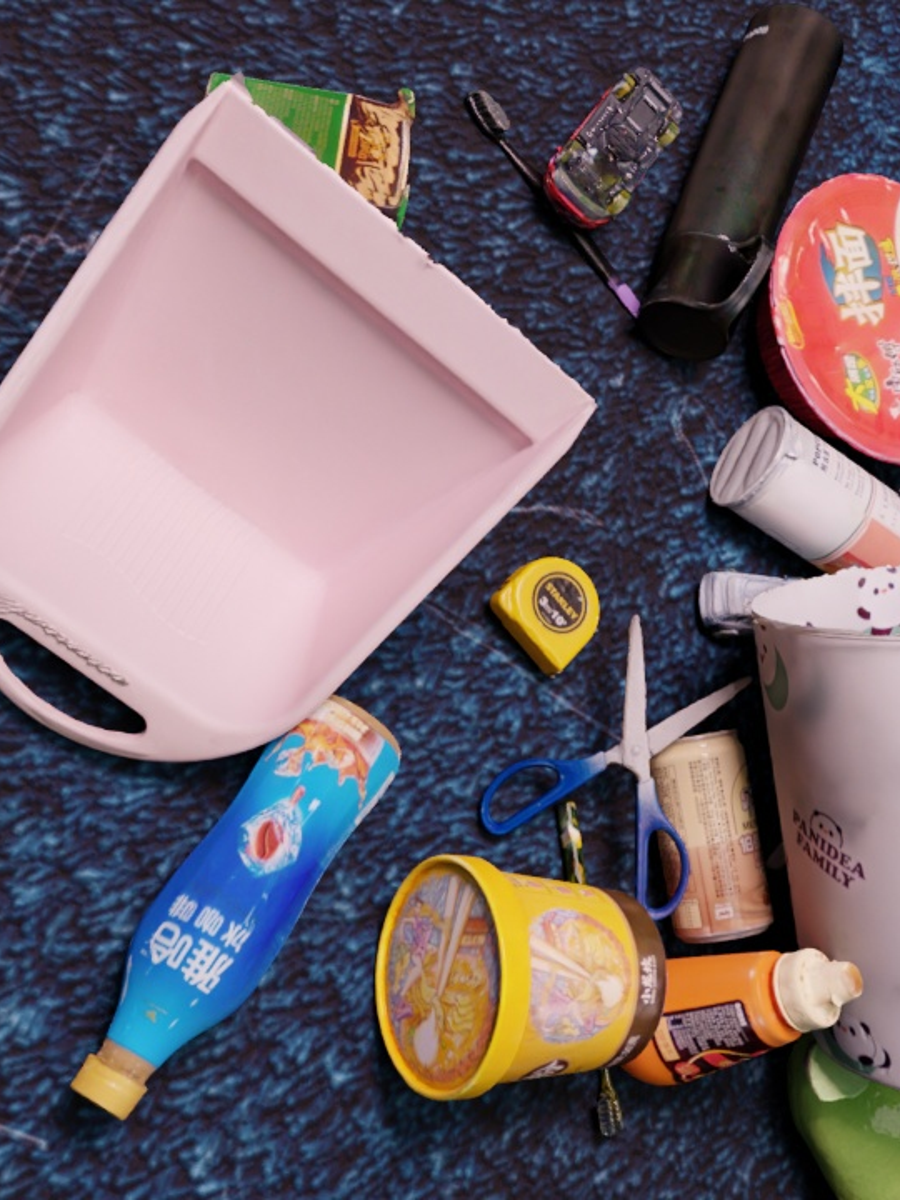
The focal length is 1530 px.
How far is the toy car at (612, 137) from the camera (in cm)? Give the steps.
Edge pixels: (667, 89), (562, 213)
Real span across the view: about 10.0 cm
Span in pixels = sqrt((667 - 562)^2 + (213 - 89)^2) = 162 px
Distance = focal length * real span / span in pixels = 1530 * 10.0 / 162 = 94.4 cm
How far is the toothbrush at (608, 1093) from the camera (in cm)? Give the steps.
Edge pixels: (568, 799), (612, 1138)
Real span across the view: about 19.1 cm
Span in pixels = sqrt((612 - 568)^2 + (1138 - 799)^2) = 342 px
Distance = focal length * real span / span in pixels = 1530 * 19.1 / 342 = 85.4 cm
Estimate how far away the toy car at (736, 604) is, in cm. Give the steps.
Edge pixels: (700, 579), (793, 579)
Real span across the view: about 5.8 cm
Span in pixels = 793 - 700 = 93 px
Distance = focal length * real span / span in pixels = 1530 * 5.8 / 93 = 95.4 cm
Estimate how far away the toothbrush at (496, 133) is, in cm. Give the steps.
Edge pixels: (470, 92), (632, 317)
Real span across the view: about 17.0 cm
Span in pixels = sqrt((632 - 470)^2 + (317 - 92)^2) = 277 px
Distance = focal length * real span / span in pixels = 1530 * 17.0 / 277 = 93.9 cm
